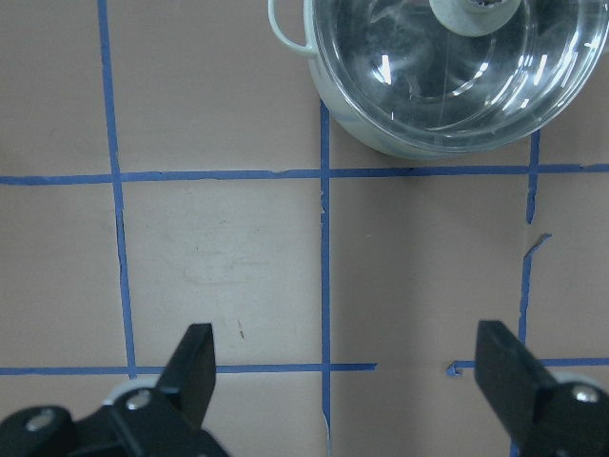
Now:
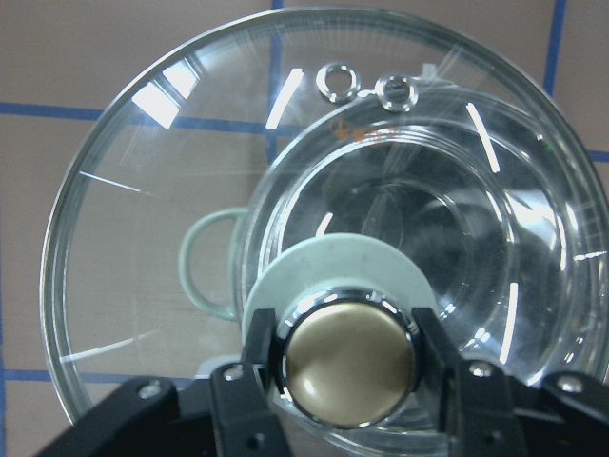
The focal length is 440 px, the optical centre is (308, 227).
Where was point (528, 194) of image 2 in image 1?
out of view
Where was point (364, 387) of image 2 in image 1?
out of view
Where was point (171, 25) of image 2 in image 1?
out of view
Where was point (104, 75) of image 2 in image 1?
out of view
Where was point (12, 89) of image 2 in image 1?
out of view
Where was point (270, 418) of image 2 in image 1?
on the gripper
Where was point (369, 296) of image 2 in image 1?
out of view
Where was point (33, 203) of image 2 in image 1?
[110, 38]
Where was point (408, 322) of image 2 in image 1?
out of view
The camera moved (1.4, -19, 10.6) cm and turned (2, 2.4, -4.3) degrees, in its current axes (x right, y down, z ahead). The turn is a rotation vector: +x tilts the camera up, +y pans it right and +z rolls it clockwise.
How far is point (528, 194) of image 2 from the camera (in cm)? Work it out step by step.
Same point in image 1: out of view, so can't triangulate
Depth by eye ~ 20.3 cm
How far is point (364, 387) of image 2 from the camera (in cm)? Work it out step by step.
Same point in image 1: out of view, so can't triangulate
Depth by eye ~ 13.2 cm
